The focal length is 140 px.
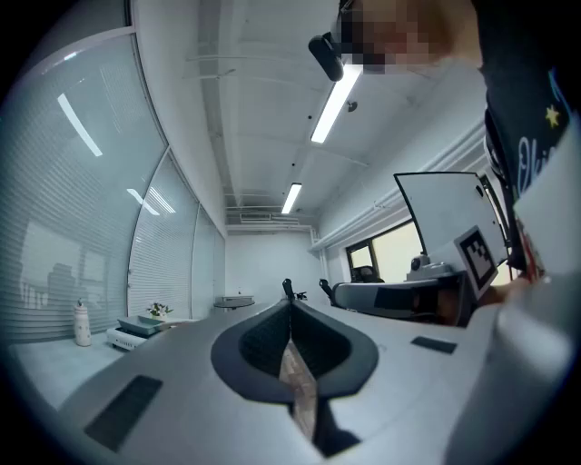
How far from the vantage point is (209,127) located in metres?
1.854

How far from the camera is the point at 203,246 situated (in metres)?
2.222

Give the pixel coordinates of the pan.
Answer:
(137, 322)

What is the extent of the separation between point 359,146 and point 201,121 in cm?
288.8

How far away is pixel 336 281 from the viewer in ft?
12.902

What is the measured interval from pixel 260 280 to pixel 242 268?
2.113 ft

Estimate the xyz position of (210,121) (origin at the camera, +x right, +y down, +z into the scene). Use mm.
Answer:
(-1342, -1904, 1752)

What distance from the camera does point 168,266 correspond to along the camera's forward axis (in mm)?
1125

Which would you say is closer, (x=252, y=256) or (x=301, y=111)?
(x=301, y=111)

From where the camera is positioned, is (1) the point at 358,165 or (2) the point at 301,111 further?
(1) the point at 358,165

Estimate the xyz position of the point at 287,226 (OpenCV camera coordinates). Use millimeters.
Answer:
(-64, -211, 4415)

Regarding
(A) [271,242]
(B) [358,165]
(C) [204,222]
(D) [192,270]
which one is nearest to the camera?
(D) [192,270]

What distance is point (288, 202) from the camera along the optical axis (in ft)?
10.529

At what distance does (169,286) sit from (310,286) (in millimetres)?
3865

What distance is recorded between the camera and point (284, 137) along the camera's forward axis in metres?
2.230

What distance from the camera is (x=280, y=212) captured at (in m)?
4.500

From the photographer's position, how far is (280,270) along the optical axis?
13.720ft

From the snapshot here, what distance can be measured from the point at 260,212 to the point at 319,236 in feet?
6.823
